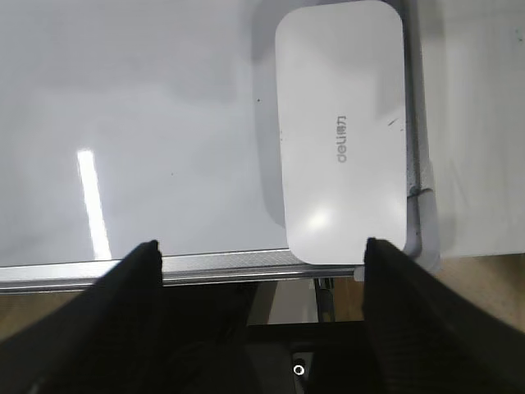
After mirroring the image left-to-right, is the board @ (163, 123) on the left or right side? right
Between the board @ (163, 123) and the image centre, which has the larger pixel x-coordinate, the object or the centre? the centre
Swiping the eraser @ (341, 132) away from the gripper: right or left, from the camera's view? right
